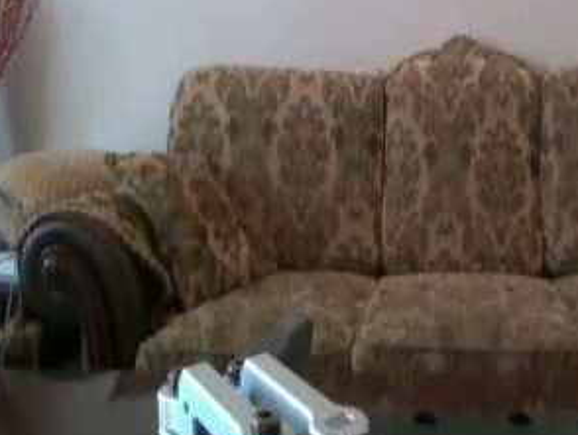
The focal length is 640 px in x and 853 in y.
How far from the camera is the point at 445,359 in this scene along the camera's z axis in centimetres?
143.2

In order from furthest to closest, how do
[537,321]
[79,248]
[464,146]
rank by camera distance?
[464,146]
[79,248]
[537,321]

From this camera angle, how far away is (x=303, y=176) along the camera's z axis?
2.207 metres

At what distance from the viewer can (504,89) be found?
2093mm

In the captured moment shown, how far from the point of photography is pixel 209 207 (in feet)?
6.521

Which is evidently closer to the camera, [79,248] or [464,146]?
[79,248]

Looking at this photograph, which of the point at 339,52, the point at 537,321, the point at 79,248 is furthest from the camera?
the point at 339,52

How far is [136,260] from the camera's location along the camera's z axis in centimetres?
180.7

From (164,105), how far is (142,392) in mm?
1601

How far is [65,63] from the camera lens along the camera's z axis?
2772 mm

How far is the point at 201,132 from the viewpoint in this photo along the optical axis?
7.580 feet

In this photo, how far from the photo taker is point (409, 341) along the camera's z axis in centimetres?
155.1

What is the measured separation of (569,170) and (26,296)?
160.2 cm

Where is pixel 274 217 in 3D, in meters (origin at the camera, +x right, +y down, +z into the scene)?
(-0.039, -0.004, 2.209)

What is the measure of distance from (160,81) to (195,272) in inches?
39.33

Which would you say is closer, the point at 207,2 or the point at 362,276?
the point at 362,276

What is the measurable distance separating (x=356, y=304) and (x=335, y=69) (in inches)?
28.95

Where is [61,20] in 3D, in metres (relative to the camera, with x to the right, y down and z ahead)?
(-0.890, -0.600, 2.764)

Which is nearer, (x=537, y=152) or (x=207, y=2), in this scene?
(x=537, y=152)

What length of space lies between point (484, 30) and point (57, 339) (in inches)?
63.59

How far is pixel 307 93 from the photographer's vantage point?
2.245 meters

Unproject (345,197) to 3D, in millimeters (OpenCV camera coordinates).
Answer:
(193, -51, 2170)

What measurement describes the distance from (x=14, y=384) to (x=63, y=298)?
0.547 metres
